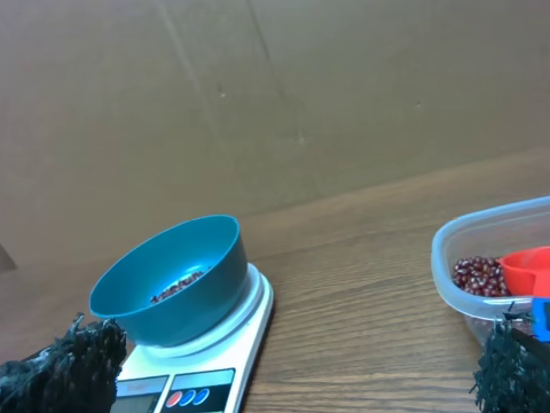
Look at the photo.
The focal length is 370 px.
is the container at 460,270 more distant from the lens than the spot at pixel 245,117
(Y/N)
N

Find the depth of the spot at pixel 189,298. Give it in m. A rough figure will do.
From the lens, the spot at pixel 189,298 is about 0.34 m away.

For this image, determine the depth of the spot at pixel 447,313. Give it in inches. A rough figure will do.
The camera is separated from the spot at pixel 447,313 by 13 in.

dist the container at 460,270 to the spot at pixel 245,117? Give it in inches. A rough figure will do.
The vector from the container at 460,270 to the spot at pixel 245,117 has a length of 17 in.

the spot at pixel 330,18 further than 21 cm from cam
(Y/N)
Y

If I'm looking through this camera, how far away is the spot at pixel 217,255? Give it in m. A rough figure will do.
In camera coordinates, the spot at pixel 217,255 has a depth of 0.47 m.

